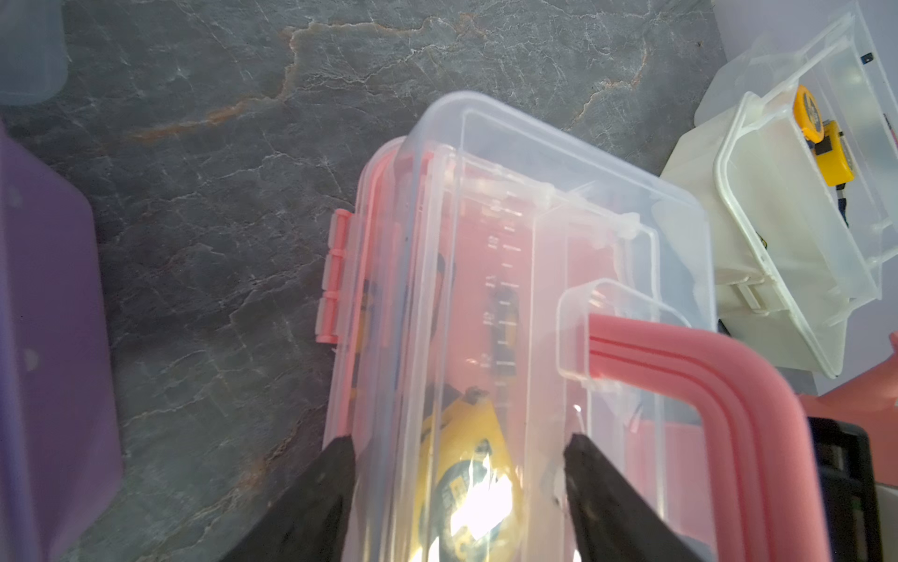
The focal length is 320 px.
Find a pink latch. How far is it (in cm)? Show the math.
Pixel: (325, 324)
Opposite edges: (326, 342), (341, 209)
Apparent size = √((341 - 326)² + (342 - 209)²) = 134 px
Real size ≈ 6.9 cm
Distance from the camera = focal length · real size / apparent size = 320 · 6.9 / 134 = 16.5 cm
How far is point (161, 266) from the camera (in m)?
0.154
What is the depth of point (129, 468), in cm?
14.0
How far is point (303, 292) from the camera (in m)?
0.180
